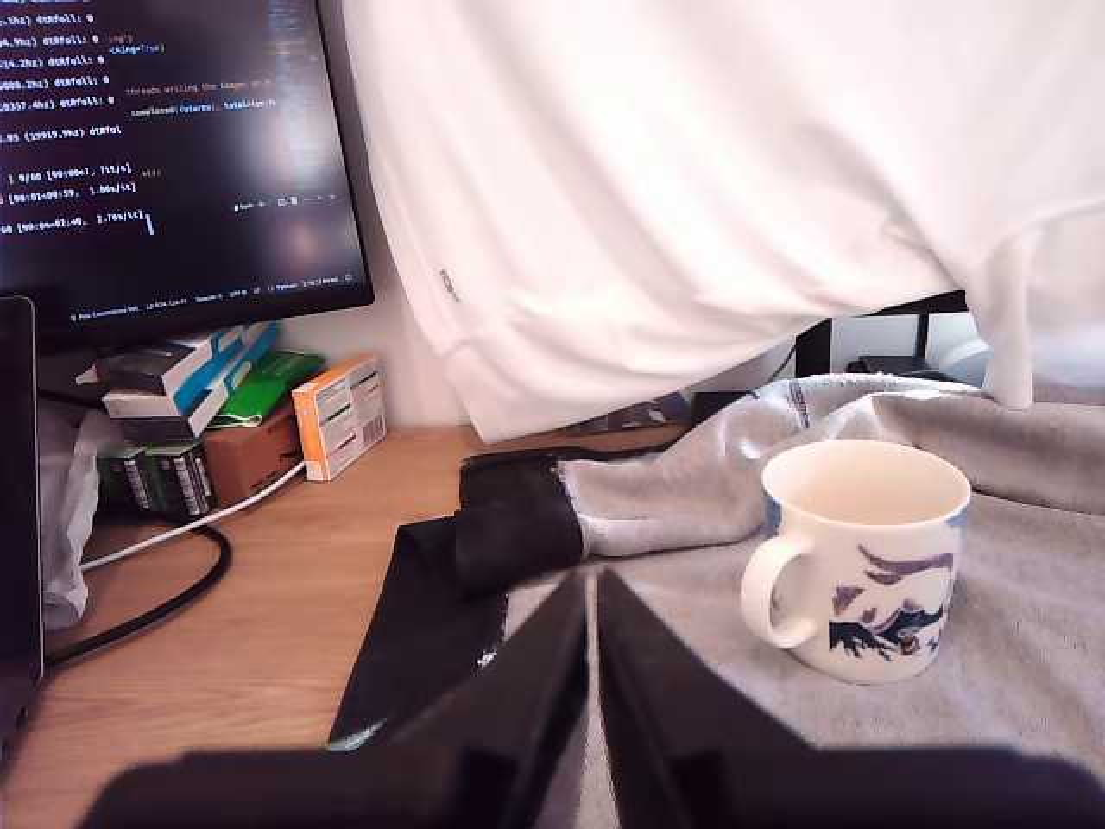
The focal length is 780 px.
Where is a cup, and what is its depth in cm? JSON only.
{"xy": [865, 560], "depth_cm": 30.2}
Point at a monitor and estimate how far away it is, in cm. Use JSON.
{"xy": [166, 154], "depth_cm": 48.8}
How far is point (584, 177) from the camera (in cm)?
46.5
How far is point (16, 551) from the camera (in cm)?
35.9
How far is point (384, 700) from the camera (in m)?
0.341
